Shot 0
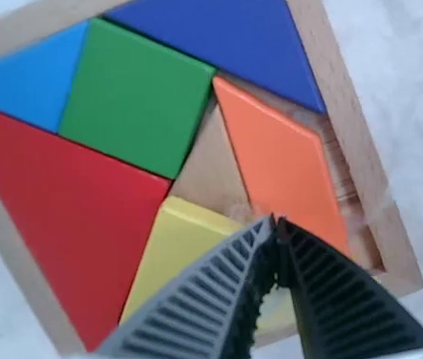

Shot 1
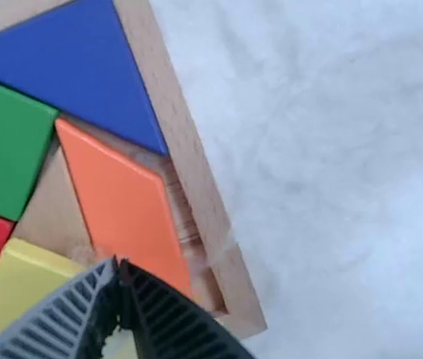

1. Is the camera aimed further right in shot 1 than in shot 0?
yes
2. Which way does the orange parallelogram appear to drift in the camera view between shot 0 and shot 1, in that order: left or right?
left
